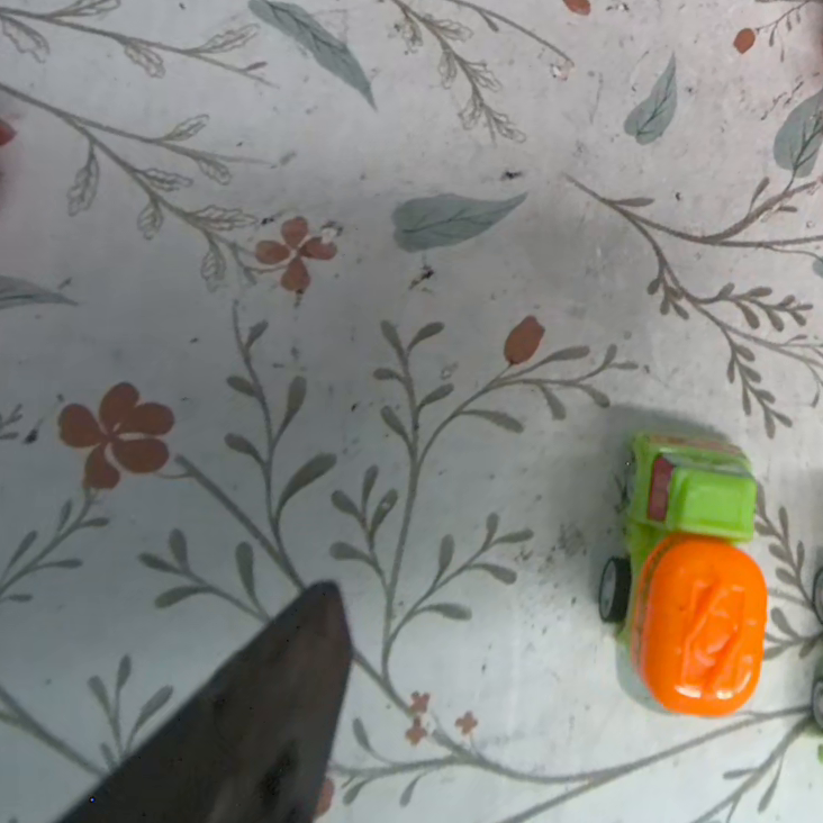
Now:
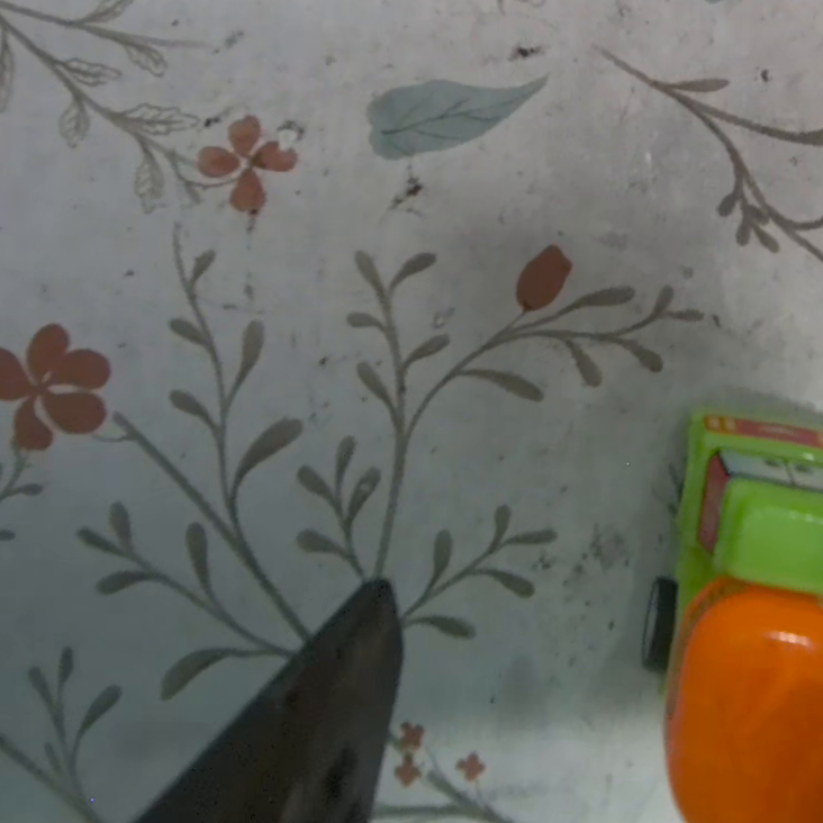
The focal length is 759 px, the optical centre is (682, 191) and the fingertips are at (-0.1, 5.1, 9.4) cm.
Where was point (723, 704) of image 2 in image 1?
[679, 611]
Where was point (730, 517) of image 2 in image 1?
[677, 492]
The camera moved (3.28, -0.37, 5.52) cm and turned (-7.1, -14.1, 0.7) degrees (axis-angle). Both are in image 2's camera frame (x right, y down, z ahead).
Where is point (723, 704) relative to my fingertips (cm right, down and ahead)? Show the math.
In image 1: (679, 611)
Lens distortion: small
Corrected for the turn = (679, 611) rotated by (7.1, 14.1, -0.7) degrees = (869, 504)
Parallax in y = 504 - 704 = -200 px
Pixels from centre = 504 - 191 = 313 px
Depth = (focal length × move down - pixels from centre × move ahead) / parallax = (759 × (-0.37) - 313 × 5.52) / (-200) = (-280.83 - 1727.76) / (-200) = -2008.59 / (-200) = 10.0 cm
Right of the camera ≈ 0.5 cm
Down from the camera ≈ 6.3 cm
Offset = (right, down, depth) - fingertips = (0.5, 6.3, 10.0) - (-0.1, 5.1, 9.4) = (0.6, 1.2, 0.6) cm
Is that point where the fingertips would close? maybe
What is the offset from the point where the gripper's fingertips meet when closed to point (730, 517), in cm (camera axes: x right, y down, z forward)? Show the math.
In image 1: (677, 492)
Lens distortion: small
Corrected for the turn = (677, 492) rotated by (7.1, 14.1, -0.7) degrees = (867, 393)
Parallax in x = 867 - 730 = 137 px
Pixels from centre = 867 - 682 = 185 px
Depth = (focal length × move right - pixels from centre × move ahead) / parallax = (759 × 3.28 - 185 × 5.52) / 137 = (2489.52 - 1021.2) / 137 = 1468.32 / 137 = 10.7 cm
Right of the camera ≈ 0.7 cm
Down from the camera ≈ 4.3 cm
Offset = (right, down, depth) - fingertips = (0.7, 4.3, 10.7) - (-0.1, 5.1, 9.4) = (0.8, -0.8, 1.3) cm
Is that point where the fingertips would close? maybe
